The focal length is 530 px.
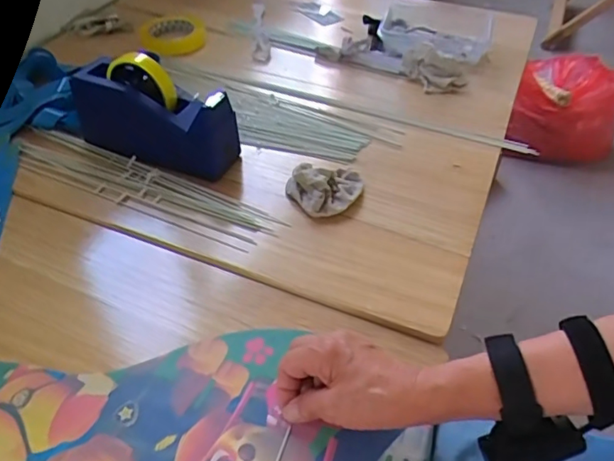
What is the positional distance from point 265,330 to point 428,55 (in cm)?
52.2

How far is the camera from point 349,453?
43.3cm

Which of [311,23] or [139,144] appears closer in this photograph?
[139,144]

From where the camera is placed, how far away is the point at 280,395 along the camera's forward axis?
44.8cm

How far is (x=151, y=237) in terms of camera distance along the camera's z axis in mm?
595

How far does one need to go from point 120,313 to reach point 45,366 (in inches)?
3.14

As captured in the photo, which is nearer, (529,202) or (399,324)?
(399,324)

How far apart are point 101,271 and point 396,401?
0.343 meters

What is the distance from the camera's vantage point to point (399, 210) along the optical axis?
0.628m

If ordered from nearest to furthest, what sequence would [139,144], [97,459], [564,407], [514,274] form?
1. [564,407]
2. [97,459]
3. [139,144]
4. [514,274]

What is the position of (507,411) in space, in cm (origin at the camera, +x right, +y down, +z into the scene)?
(14.2, 12.8, 37.5)

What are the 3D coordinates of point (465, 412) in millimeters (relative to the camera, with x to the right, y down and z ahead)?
(115, 132, 383)

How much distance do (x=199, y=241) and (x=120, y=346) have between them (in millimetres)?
143

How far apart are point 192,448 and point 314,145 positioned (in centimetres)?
42.1

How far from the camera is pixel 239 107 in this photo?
0.779 metres

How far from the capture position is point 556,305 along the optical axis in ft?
4.050

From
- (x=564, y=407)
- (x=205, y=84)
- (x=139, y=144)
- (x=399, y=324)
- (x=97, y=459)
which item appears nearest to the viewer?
(x=564, y=407)

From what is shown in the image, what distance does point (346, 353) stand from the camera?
41.1 centimetres

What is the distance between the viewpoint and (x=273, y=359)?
487mm

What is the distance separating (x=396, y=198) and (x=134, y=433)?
1.261ft

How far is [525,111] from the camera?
4.540ft

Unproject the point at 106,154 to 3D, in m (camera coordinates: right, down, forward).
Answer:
(-0.258, -0.097, 0.681)

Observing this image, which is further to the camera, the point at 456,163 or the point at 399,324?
the point at 456,163
